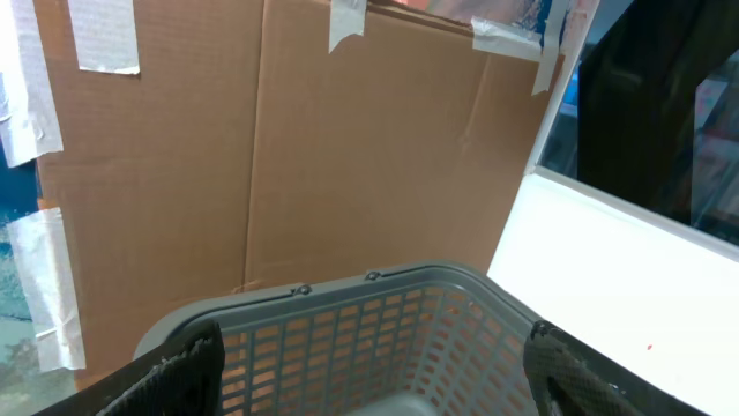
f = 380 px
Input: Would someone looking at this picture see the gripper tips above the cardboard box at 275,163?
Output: no
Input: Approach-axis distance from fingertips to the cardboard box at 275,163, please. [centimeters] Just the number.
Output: 38.7
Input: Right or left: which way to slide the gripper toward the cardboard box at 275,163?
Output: left
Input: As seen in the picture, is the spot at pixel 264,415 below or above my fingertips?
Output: below
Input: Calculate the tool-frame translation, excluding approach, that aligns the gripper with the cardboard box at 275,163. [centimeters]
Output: left: 12.5, then down: 8.8
